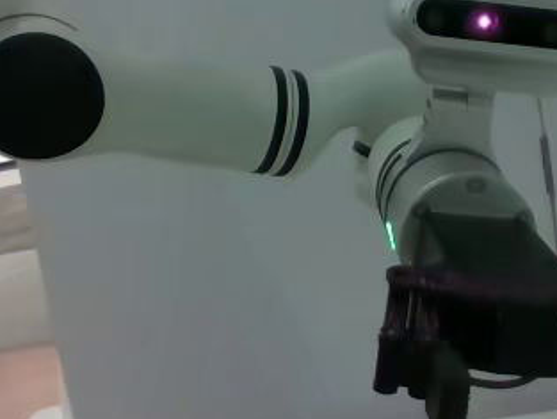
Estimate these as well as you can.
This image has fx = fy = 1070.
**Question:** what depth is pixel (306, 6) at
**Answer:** ~81.4 centimeters.

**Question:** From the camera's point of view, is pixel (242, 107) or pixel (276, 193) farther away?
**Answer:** Pixel (276, 193).

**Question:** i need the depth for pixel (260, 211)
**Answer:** ~85.3 centimeters.

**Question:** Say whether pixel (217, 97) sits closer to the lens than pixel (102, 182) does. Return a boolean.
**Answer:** True

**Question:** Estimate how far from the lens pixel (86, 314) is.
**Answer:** ~88.3 centimeters.

